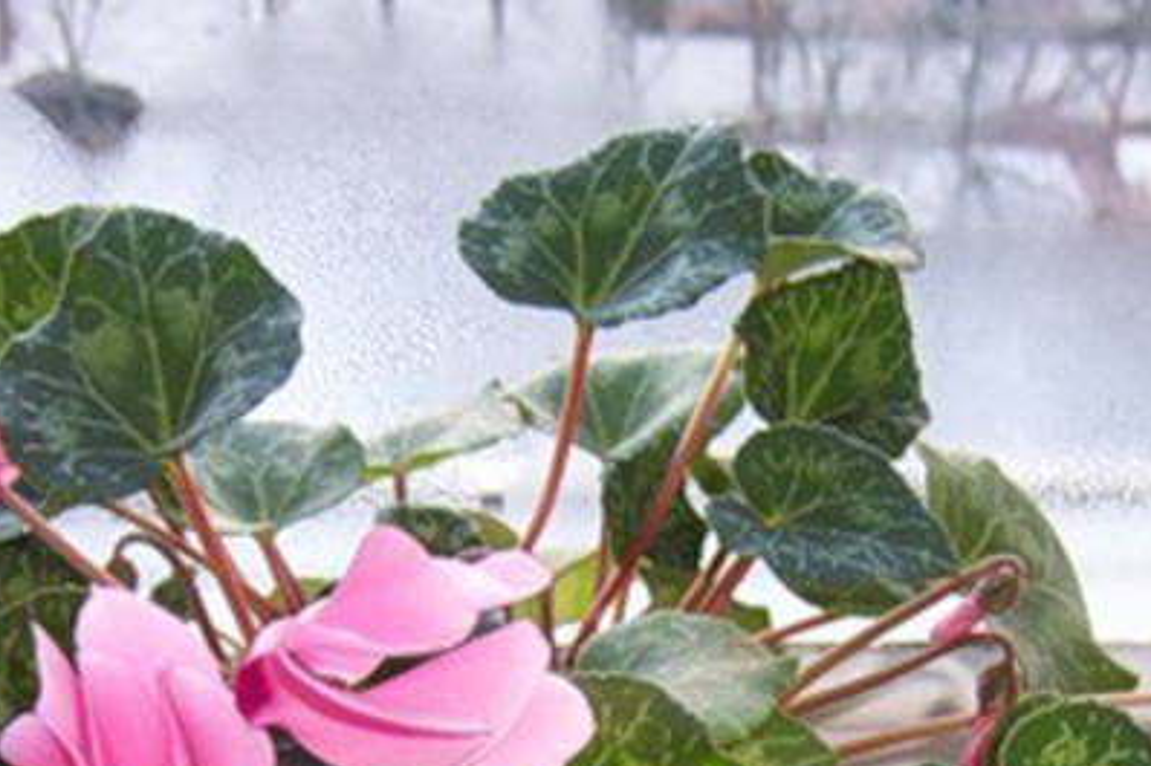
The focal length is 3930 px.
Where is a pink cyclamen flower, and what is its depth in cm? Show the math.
Position in the image: (443, 683)
Edge pixels: (258, 637), (594, 726)
Size in pixels = sqrt((594 - 258)^2 + (726 - 637)^2) = 348 px
True size ≈ 5.3 cm
Distance from the camera = focal length * true size / size in pixels = 3930 * 5.3 / 348 = 59.9 cm
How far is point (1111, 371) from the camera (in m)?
0.930
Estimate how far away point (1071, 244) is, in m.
0.920
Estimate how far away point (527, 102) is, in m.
0.889
